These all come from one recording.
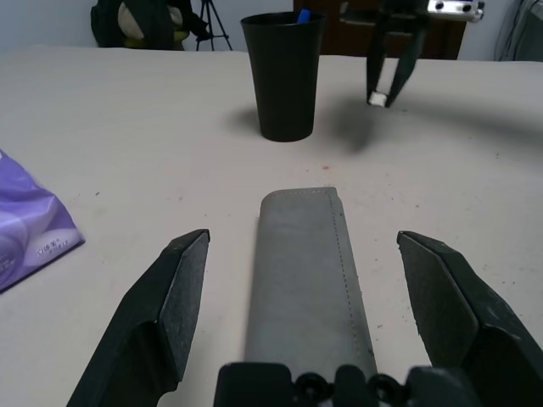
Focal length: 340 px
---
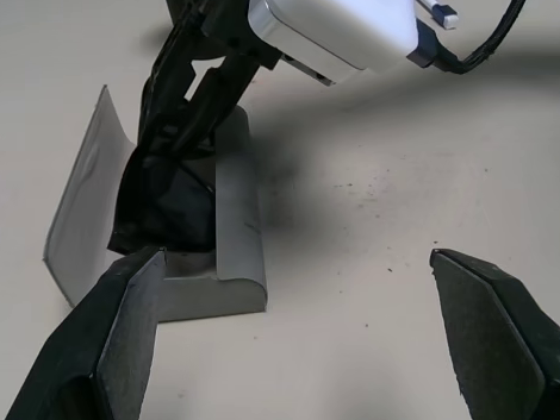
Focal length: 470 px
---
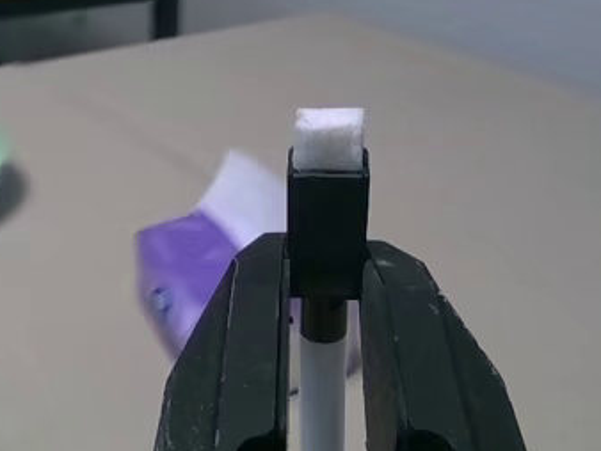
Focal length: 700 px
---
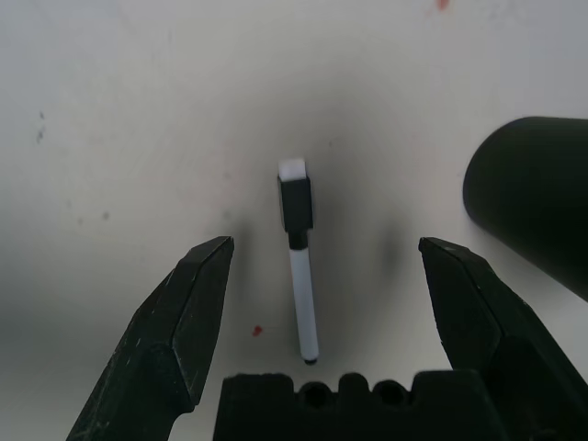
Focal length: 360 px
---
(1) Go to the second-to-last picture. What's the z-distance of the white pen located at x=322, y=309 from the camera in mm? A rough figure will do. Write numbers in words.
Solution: One hundred twenty-nine millimetres
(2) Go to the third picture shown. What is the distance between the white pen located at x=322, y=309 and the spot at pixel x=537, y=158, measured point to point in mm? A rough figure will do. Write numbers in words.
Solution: Seven hundred millimetres
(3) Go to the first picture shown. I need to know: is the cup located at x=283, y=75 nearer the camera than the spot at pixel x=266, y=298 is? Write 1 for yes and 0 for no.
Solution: 0
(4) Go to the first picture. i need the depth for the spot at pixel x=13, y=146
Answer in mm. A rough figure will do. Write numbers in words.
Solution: Three hundred ninety-one millimetres
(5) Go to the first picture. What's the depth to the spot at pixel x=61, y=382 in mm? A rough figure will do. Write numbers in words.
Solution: One hundred sixty-four millimetres
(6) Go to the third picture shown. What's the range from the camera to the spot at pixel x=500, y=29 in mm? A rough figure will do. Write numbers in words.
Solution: One thousand four hundred one millimetres
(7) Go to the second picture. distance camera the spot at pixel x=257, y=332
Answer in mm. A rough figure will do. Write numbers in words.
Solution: Two hundred six millimetres
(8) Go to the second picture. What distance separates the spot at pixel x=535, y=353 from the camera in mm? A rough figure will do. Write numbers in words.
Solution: Seventy-eight millimetres
